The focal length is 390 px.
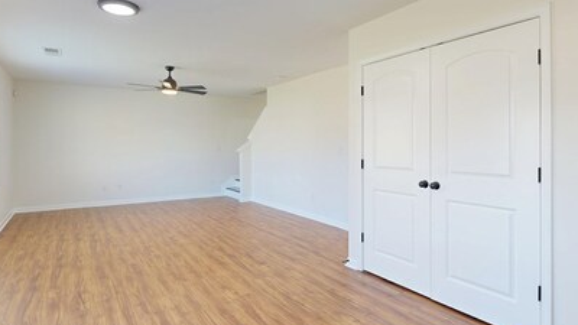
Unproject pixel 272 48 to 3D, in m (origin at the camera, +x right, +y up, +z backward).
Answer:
(-0.20, 1.38, -4.56)

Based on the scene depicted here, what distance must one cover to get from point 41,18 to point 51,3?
19.1 inches

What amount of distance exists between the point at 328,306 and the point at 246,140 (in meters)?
6.54

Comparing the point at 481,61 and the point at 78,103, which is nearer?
the point at 481,61

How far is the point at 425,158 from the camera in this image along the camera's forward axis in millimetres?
3099

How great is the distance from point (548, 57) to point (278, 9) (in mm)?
2029

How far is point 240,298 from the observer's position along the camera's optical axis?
3.19m

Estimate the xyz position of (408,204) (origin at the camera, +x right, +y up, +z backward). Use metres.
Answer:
(1.01, -0.35, -3.29)

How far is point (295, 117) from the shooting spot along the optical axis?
267 inches

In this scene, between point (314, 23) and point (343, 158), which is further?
point (343, 158)

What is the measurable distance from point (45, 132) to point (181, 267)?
505cm

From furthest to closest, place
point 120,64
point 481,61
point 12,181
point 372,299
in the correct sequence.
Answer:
point 12,181 → point 120,64 → point 372,299 → point 481,61

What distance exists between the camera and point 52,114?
23.8ft

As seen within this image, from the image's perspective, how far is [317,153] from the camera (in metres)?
6.24

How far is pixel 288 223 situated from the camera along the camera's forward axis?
611 cm

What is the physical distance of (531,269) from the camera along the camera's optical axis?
244 centimetres

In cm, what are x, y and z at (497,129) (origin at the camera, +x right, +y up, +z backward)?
(140, 23, -258)

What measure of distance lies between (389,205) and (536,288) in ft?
4.26

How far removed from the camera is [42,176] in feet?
23.8

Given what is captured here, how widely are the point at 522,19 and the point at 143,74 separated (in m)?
5.42

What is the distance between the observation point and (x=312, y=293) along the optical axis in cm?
327

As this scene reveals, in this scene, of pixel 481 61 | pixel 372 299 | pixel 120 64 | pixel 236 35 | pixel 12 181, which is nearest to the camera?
pixel 481 61

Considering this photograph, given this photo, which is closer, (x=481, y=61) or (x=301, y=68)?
(x=481, y=61)
